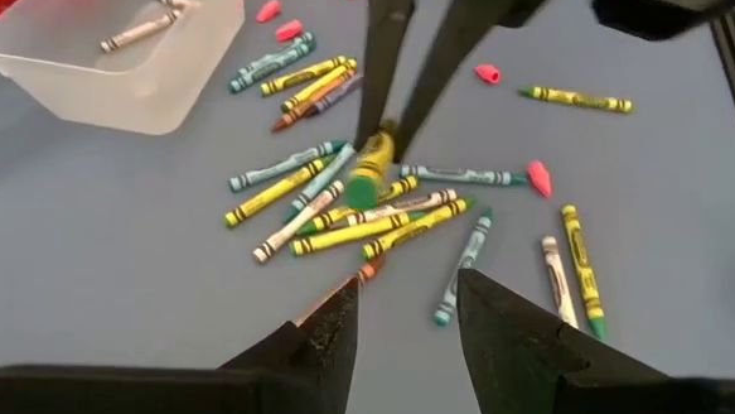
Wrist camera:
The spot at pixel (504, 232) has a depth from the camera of 27.5 centimetres.
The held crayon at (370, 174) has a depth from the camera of 9.7 centimetres.
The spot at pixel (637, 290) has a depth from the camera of 25.5 centimetres.
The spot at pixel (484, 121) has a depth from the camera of 32.8 centimetres.
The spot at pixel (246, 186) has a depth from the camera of 29.1 centimetres.
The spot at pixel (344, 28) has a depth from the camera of 39.0 centimetres.
